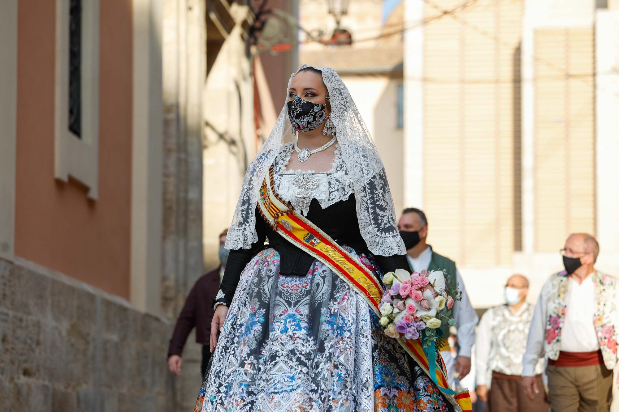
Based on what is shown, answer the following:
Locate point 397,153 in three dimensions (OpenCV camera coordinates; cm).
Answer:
(316, -189, 7219)

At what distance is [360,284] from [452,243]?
174ft

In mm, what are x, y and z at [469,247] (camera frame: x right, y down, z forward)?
(4954, 1297, 62437)

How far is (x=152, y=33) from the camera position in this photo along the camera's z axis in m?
21.4

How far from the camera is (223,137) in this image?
27.9 metres

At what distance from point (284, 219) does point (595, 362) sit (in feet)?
18.3

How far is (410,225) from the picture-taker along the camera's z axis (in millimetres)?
15426

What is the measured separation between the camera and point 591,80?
5804 cm

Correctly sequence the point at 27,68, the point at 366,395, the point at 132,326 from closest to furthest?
the point at 366,395 < the point at 27,68 < the point at 132,326

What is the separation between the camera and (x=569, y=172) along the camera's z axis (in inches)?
2303

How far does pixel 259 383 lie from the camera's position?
9.25m

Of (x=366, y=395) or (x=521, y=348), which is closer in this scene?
(x=366, y=395)

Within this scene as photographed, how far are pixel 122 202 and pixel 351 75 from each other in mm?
55556

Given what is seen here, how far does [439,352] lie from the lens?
9.84 m

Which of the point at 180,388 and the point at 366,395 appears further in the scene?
the point at 180,388

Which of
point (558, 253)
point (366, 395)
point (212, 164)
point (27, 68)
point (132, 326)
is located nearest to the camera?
point (366, 395)

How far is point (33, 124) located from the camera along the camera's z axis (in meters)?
15.2

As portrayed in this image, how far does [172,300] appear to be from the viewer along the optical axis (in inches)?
877

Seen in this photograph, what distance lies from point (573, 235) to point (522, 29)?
145 ft

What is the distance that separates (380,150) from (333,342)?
63.6m

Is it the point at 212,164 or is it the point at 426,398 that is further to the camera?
the point at 212,164

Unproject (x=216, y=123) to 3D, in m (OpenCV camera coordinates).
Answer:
(-1.30, -1.16, 28.05)

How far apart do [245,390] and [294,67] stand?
34.0 metres
